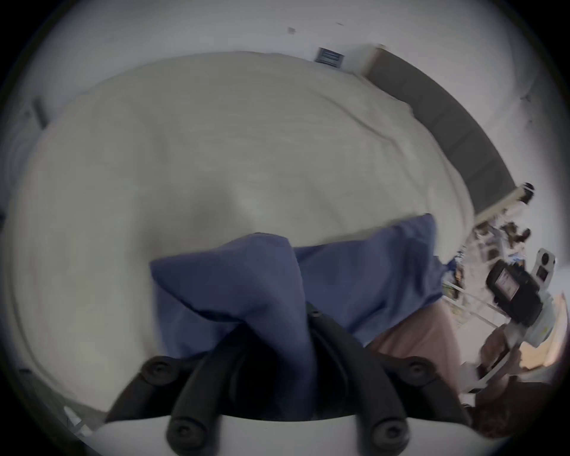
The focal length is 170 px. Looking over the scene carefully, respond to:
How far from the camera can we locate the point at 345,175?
0.272 meters

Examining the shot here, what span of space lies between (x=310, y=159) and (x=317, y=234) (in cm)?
13.1

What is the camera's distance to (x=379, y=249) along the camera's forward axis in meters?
0.214

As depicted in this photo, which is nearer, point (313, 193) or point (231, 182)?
point (231, 182)

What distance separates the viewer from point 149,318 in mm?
120

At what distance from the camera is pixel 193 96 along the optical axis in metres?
0.256

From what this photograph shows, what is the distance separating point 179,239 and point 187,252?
0.017 m

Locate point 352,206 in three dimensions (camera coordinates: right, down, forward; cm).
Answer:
(10.6, -3.5, 25.1)

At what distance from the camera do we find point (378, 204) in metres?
0.274

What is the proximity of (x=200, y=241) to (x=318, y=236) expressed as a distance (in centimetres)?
14.1

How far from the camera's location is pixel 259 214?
0.199 metres

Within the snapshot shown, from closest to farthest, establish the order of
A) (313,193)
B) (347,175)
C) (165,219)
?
(165,219) → (313,193) → (347,175)

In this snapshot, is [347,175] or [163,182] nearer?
[163,182]

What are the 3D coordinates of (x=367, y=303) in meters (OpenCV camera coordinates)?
(0.107, 0.098, 0.191)

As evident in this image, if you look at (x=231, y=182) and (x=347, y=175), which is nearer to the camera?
(x=231, y=182)

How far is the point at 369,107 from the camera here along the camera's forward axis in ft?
1.520

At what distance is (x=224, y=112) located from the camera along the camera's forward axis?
25.3 centimetres

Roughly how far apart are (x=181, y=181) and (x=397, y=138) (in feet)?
1.943

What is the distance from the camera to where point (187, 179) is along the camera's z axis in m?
0.187

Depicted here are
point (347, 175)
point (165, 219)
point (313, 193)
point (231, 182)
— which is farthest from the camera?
point (347, 175)

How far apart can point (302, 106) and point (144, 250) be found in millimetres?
409

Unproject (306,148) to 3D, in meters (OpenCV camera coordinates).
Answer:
(0.036, -0.138, 0.269)

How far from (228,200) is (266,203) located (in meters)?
0.047
